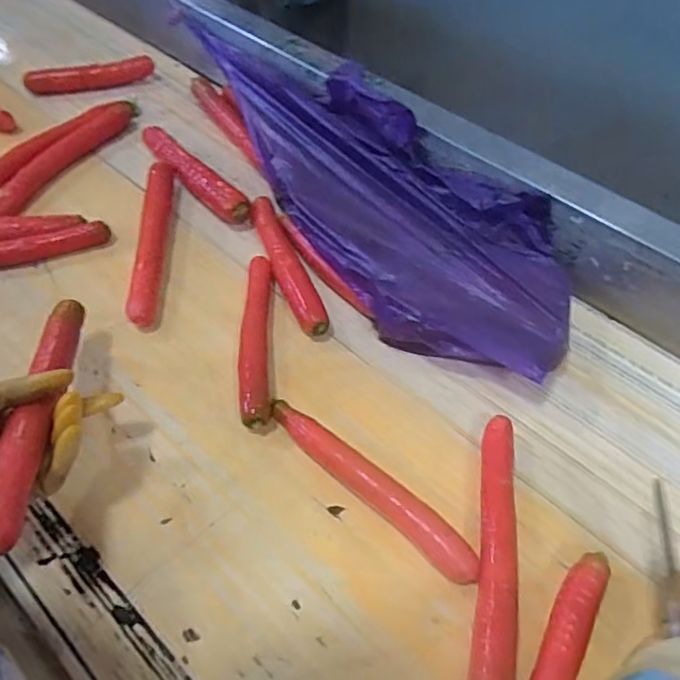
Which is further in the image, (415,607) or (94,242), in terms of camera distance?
(94,242)

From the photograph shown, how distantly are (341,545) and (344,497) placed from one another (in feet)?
0.15

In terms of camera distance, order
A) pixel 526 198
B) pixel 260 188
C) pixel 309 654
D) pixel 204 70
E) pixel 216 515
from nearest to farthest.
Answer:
pixel 309 654 → pixel 216 515 → pixel 526 198 → pixel 260 188 → pixel 204 70

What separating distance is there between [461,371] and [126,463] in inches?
15.07

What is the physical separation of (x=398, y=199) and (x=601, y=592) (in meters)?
0.51

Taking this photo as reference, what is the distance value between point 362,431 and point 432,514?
0.415 ft

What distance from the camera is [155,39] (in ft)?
3.52

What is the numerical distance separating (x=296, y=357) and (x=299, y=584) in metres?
0.26

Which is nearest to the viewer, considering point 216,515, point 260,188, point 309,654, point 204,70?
point 309,654

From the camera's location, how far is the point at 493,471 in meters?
0.56

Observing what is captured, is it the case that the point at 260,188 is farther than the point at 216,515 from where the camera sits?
Yes

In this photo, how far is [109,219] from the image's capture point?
0.81 meters

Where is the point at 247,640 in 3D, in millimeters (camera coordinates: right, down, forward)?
(-78, 255, 487)

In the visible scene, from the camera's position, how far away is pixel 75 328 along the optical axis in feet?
1.99

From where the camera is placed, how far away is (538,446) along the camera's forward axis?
2.006 feet

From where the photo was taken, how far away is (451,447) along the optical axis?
1.994 ft

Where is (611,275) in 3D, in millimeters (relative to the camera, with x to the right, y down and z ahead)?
(325, -77, 687)

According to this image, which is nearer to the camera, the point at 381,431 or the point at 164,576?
the point at 164,576

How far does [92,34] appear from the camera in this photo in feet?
3.82

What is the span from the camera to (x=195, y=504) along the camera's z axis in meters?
0.56

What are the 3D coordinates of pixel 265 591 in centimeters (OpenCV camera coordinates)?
(-6.6, 22.5, 51.1)

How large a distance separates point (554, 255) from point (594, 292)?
6.7 centimetres

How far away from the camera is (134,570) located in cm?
52.0
